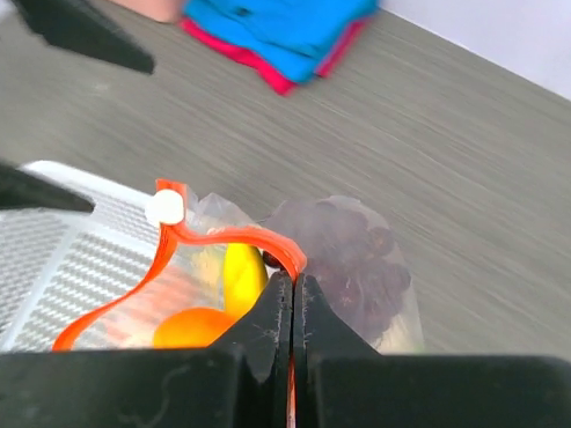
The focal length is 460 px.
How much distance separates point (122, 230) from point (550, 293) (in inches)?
21.45

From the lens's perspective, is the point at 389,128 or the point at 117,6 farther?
the point at 117,6

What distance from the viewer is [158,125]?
67.2 centimetres

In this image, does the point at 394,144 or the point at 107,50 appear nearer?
the point at 107,50

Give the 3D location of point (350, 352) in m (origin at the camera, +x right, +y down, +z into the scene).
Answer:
(0.012, 0.025, 0.080)

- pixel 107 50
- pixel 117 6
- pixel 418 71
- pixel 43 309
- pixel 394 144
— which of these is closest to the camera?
pixel 107 50

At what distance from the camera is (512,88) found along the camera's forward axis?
0.669 metres

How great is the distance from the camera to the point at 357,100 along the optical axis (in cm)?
67.4

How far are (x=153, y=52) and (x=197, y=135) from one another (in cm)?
17.5

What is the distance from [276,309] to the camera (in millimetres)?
106

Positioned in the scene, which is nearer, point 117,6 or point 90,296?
point 90,296

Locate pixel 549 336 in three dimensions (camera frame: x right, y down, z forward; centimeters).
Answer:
(31.8, 14.7, 52.5)

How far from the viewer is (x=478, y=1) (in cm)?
62.3

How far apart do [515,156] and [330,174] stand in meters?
0.262

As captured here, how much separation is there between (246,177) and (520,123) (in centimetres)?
40.3

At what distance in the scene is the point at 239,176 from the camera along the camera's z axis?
63.2cm

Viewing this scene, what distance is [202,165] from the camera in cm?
64.2

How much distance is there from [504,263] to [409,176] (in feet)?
0.549

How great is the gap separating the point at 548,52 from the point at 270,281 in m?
0.655

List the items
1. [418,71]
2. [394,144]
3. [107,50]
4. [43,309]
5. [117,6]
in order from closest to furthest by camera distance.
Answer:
[107,50] → [43,309] → [394,144] → [418,71] → [117,6]

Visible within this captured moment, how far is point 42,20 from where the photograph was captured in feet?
0.846

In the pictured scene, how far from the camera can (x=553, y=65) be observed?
626 millimetres

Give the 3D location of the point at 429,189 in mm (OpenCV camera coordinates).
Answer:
(196, -34, 611)
